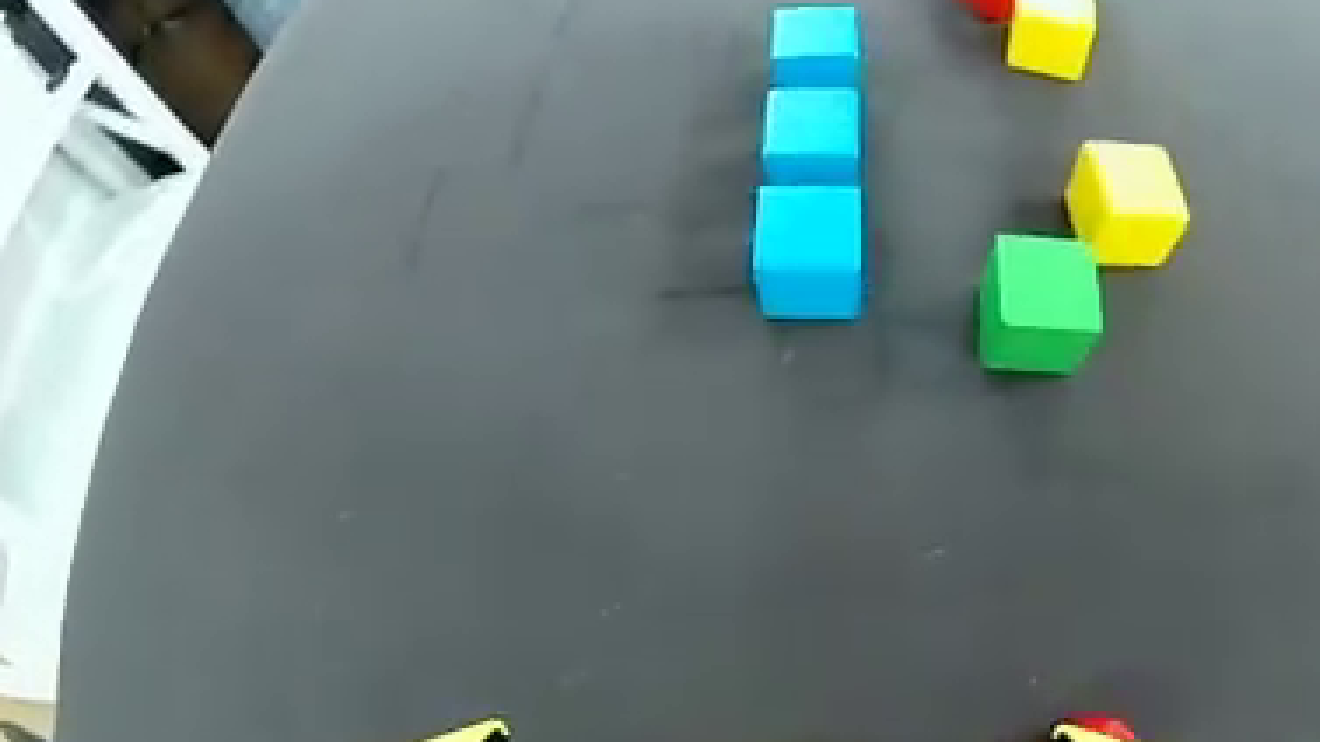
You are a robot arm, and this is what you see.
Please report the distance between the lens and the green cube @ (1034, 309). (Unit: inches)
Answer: 7.5
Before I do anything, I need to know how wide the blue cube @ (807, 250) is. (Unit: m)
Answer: 0.030
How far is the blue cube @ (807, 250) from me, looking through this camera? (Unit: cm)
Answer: 20.0
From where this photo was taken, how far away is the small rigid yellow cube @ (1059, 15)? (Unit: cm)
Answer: 22.6
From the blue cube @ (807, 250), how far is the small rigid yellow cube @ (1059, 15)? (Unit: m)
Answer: 0.150
